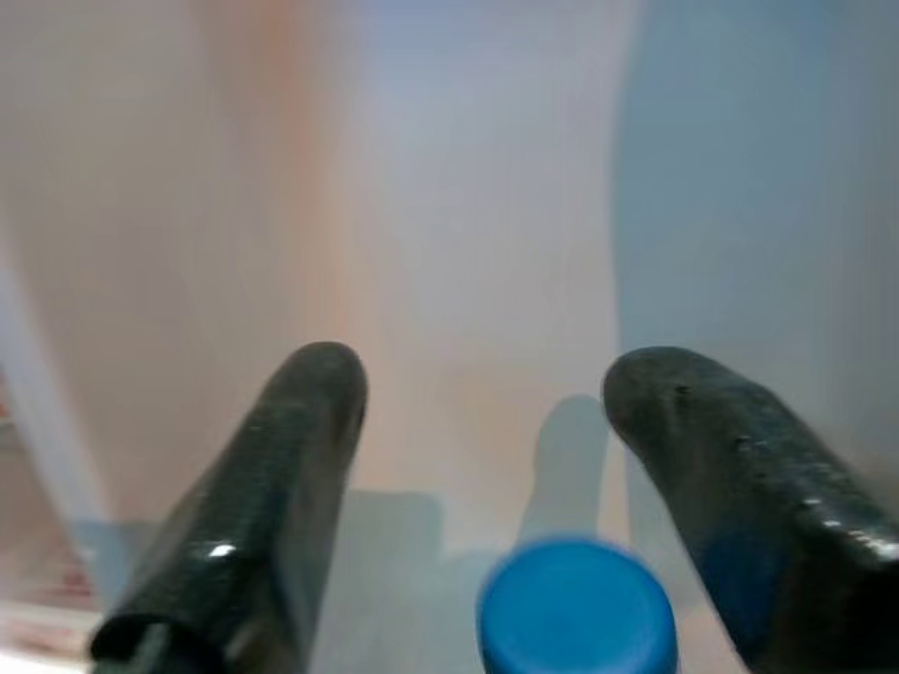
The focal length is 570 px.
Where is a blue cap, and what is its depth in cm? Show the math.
Pixel: (569, 604)
Edges: (479, 606), (670, 606)
Span in the image = 670 − 479 = 191 px
Real span ≈ 2.6 cm
Distance from the camera = focal length × real span / span in the image = 570 × 2.6 / 191 = 7.8 cm
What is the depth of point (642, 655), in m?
0.07
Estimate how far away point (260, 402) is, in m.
0.07
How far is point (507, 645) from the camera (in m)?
0.07
